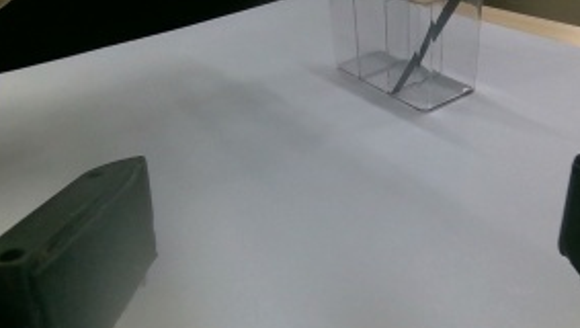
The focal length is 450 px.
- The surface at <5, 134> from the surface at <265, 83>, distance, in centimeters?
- roughly 24 centimeters
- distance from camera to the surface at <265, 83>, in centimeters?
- roughly 43 centimeters
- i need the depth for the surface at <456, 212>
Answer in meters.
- roughly 0.25 meters
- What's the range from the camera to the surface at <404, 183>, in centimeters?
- roughly 28 centimeters
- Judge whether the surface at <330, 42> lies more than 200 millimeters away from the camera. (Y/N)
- Y
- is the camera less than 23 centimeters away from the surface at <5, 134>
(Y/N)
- N
